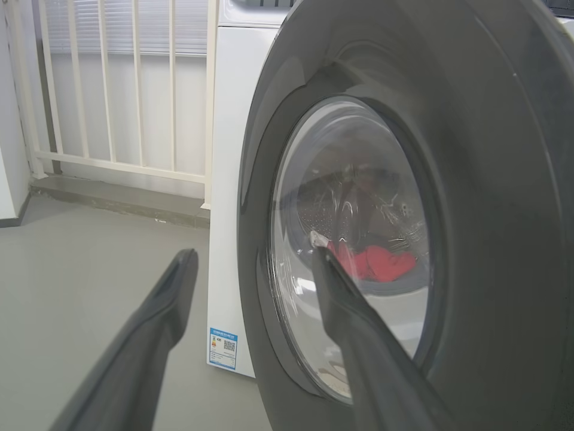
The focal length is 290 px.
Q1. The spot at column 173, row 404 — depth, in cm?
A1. 55.5 centimeters.

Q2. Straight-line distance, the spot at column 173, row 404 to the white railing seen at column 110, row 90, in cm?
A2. 106.1 centimeters.

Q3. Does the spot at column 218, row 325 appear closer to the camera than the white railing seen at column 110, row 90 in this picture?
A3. Yep.

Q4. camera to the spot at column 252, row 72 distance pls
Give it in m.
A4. 0.416 meters.

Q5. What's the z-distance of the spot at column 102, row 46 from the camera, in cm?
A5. 93.4 centimeters.

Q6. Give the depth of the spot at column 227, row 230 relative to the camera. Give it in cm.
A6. 50.3 centimeters.

